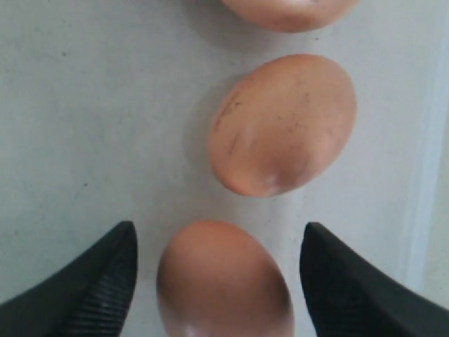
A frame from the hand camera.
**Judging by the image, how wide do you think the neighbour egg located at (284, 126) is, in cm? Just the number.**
5.5

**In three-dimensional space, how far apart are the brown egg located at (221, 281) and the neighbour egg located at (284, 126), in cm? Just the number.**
5.0

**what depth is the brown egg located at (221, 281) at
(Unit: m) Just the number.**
0.101

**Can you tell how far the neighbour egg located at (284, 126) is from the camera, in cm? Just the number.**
10.5

